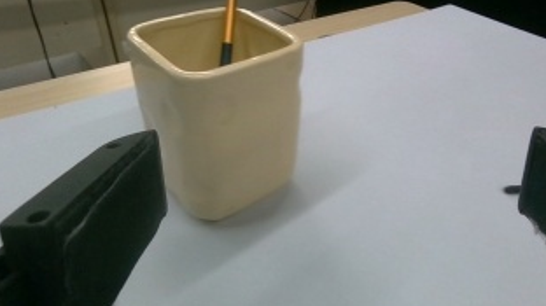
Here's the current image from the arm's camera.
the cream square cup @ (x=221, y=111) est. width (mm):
92
